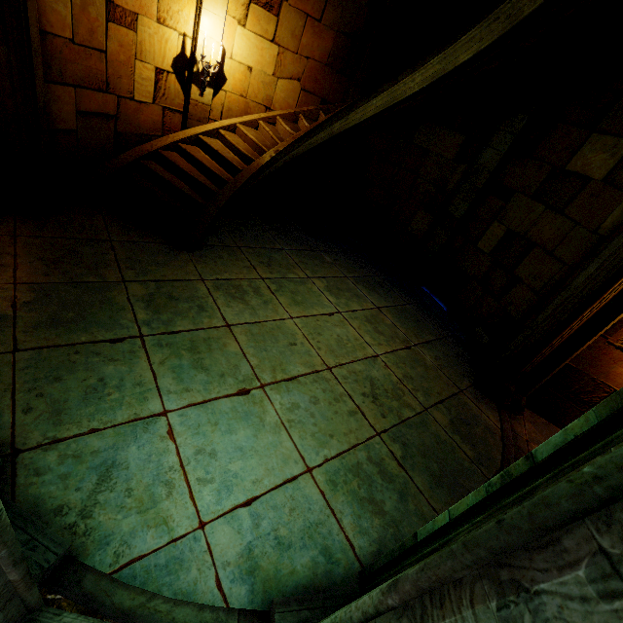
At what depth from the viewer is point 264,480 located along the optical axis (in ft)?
9.82

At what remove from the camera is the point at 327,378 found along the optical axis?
4.39m

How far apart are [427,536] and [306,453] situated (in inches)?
61.6

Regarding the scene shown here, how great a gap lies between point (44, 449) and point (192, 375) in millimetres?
1390

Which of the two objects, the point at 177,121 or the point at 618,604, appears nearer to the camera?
the point at 618,604

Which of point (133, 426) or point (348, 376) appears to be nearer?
point (133, 426)

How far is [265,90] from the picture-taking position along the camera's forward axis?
7.30 metres

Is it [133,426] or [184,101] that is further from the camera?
[184,101]

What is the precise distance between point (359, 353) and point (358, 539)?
266 cm

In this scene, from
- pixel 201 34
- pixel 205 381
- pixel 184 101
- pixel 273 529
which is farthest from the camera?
pixel 184 101

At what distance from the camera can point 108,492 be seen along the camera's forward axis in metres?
2.48

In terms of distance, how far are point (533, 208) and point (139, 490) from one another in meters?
7.58

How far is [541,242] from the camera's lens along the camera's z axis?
580 centimetres

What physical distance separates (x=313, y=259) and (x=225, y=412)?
15.3 feet

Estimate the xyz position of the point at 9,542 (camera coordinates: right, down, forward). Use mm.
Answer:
(-1162, 889, 1197)

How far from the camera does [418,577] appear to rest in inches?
39.6

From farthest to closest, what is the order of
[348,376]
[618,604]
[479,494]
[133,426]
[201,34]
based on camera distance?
[201,34] > [348,376] > [133,426] > [479,494] > [618,604]

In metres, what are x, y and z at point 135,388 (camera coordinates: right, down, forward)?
(-1.82, 0.80, 3.23)

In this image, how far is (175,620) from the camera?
2059 millimetres

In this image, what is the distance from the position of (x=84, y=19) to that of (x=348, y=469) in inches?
290

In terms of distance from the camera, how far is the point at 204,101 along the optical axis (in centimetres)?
677

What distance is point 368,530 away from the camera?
118 inches

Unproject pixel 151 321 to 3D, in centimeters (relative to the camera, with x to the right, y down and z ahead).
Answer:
(-206, 13, 402)
